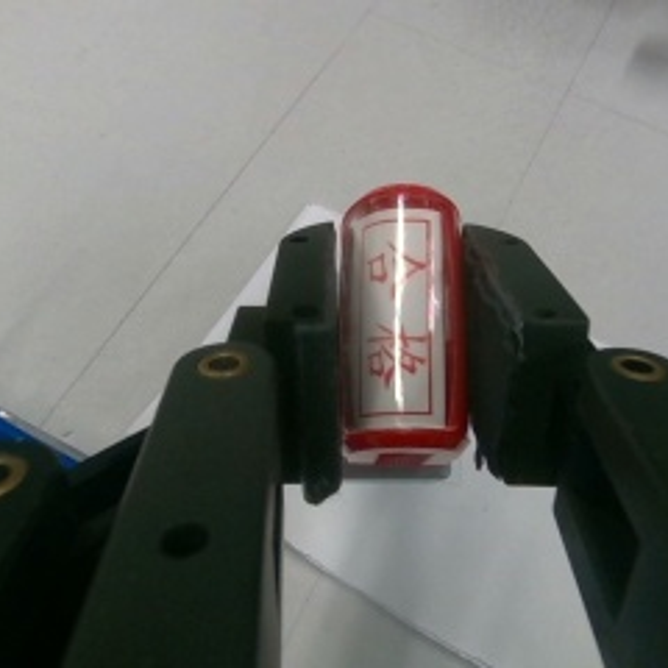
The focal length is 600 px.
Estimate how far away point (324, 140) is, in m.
0.23
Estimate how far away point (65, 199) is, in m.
0.21
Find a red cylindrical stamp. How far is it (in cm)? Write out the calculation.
Pixel: (402, 354)
Opposite edges: (397, 184), (407, 465)
Size in pixels = √((407 - 397)² + (465 - 184)²) = 281 px
True size ≈ 5.0 cm
Distance = focal length × true size / size in pixels = 600 × 5.0 / 281 = 10.7 cm
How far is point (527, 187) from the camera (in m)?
0.22
